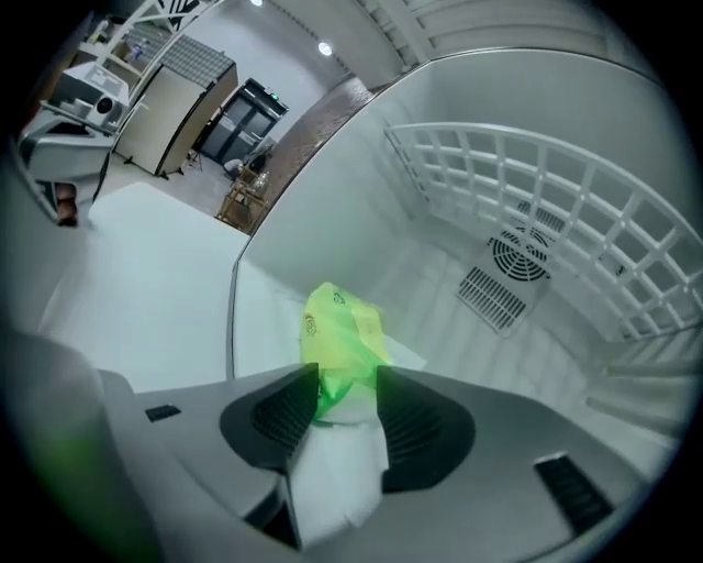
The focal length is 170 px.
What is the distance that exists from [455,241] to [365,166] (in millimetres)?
172

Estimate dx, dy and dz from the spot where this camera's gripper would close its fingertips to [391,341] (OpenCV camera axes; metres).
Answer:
(0.071, 0.040, 0.137)

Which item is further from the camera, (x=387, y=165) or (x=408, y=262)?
(x=408, y=262)

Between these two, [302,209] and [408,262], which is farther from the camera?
[408,262]

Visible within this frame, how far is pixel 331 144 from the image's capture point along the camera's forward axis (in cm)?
15.9

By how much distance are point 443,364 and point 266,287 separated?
24.4 cm

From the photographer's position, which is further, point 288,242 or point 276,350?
point 288,242

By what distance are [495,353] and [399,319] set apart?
0.142 m

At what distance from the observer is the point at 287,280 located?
0.760 ft

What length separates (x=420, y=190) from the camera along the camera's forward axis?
231 mm

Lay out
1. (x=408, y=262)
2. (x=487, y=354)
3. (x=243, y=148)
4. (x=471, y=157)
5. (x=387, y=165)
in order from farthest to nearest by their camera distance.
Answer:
1. (x=243, y=148)
2. (x=408, y=262)
3. (x=387, y=165)
4. (x=487, y=354)
5. (x=471, y=157)

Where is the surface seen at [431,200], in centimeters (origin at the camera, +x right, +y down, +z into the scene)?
(12.8, -12.6, 23.2)

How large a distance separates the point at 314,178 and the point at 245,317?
0.167m

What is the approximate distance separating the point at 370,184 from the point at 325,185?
63 millimetres

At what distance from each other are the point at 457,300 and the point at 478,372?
3.83 inches

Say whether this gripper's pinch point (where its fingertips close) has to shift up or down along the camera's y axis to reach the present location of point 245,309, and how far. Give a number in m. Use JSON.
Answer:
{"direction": "up", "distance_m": 0.026}

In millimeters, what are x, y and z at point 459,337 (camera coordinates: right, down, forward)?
(145, 74, 190)

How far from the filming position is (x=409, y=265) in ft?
0.886

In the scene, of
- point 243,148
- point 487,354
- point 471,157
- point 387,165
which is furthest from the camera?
point 243,148

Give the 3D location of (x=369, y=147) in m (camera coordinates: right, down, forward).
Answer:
(0.025, -0.167, 0.175)

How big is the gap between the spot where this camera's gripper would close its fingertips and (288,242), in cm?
16.0

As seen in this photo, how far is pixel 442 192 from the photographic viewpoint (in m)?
0.194

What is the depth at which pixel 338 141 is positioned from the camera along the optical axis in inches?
6.28

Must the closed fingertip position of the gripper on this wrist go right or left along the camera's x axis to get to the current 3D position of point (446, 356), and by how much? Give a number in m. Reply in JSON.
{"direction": "right", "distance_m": 0.135}

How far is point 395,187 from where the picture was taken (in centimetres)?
22.1

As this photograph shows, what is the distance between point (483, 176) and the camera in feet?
0.386

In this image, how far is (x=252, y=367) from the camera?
10.5 centimetres
